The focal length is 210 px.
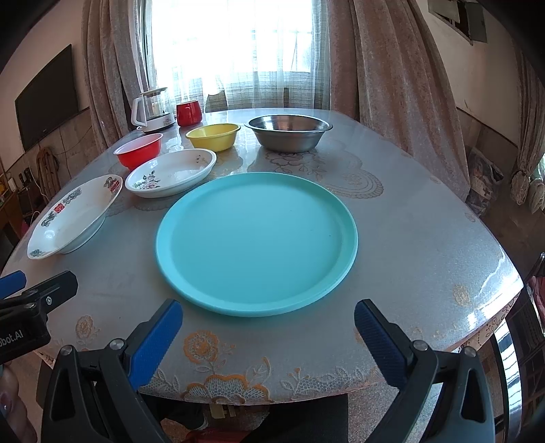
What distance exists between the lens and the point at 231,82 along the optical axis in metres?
0.902

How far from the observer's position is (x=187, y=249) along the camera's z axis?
0.631ft

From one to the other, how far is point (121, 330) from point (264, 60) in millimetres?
1221

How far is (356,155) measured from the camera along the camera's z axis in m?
0.373

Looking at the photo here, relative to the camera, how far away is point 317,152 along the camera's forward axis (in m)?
0.375

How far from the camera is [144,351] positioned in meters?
0.063

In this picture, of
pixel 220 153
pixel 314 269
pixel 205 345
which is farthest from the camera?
pixel 220 153

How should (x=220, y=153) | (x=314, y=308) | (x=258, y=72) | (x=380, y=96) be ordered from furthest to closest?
(x=258, y=72)
(x=380, y=96)
(x=220, y=153)
(x=314, y=308)

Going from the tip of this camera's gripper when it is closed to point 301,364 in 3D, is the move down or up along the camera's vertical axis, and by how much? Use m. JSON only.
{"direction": "down", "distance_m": 0.048}

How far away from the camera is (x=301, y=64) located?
33.27 inches

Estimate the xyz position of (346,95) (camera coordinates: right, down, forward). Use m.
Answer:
(0.393, -0.718, 0.824)

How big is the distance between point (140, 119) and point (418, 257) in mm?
843

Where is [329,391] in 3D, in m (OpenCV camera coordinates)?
(0.039, 0.099, 0.104)

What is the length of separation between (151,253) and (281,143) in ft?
0.919

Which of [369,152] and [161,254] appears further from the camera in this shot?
[369,152]

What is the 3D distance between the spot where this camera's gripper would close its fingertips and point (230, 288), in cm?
4.5

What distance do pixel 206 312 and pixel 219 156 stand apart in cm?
30.9

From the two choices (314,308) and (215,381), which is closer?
(215,381)

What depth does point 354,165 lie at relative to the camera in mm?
336

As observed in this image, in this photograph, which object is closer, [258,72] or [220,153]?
[220,153]

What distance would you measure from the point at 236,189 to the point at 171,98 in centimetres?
107.1

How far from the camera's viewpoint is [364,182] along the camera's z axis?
11.49 inches

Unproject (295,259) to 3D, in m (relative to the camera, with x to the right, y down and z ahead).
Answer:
(0.024, 0.019, 0.182)

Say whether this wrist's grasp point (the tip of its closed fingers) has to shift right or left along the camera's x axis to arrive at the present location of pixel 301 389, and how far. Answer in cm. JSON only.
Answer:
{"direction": "right", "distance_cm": 2.0}

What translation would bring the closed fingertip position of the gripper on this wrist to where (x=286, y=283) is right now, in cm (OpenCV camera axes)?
(1.3, 0.0, 3.5)

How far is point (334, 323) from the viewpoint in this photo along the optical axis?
0.140 meters

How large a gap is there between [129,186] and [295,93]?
107.0cm
